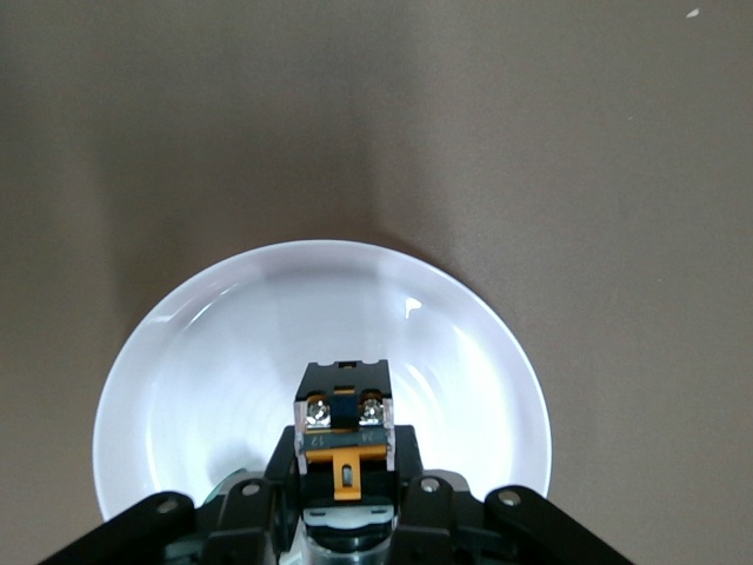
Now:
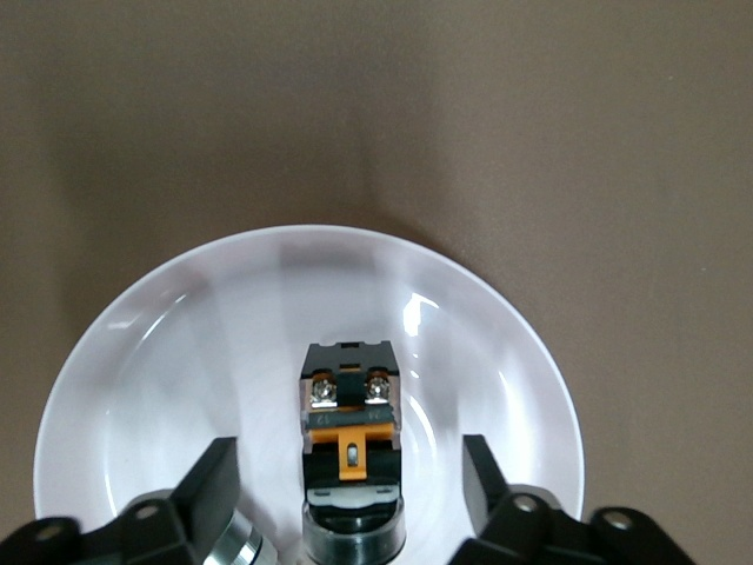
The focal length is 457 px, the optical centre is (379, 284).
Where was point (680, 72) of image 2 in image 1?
[639, 111]
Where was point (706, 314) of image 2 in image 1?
[662, 318]
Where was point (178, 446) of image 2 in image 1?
[207, 424]
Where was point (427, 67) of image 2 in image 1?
[423, 106]
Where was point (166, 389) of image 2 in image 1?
[198, 375]
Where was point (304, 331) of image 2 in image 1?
[316, 328]
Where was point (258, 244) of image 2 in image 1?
[279, 255]
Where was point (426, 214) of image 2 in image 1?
[421, 230]
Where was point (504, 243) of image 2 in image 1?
[487, 255]
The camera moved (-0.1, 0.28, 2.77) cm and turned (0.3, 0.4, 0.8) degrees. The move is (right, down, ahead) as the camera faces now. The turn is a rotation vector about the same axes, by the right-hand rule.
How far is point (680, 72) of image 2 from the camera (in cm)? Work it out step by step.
In image 1: (639, 111)
Lens distortion: small
Without the rotation = (639, 111) rotated by (-0.3, -0.4, -0.8) degrees = (632, 111)
Parallax in x = 632 - 680 = -48 px
Pixels from centre = 632 - 379 = 253 px
Depth = (focal length * move right - pixels from centre * move ahead) / parallax = (457 * (-0.1) - 253 * 2.77) / (-48) = (-45.7 - 700.81) / (-48) = -746.51 / (-48) = 15.6 cm
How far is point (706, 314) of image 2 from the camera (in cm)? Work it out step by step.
In image 1: (662, 318)
Lens distortion: small
Without the rotation = (662, 318) rotated by (-0.3, -0.4, -0.8) degrees = (658, 316)
Parallax in x = 658 - 706 = -48 px
Pixels from centre = 658 - 379 = 279 px
Depth = (focal length * move right - pixels from centre * move ahead) / parallax = (457 * (-0.1) - 279 * 2.77) / (-48) = (-45.7 - 772.83) / (-48) = -818.53 / (-48) = 17.1 cm
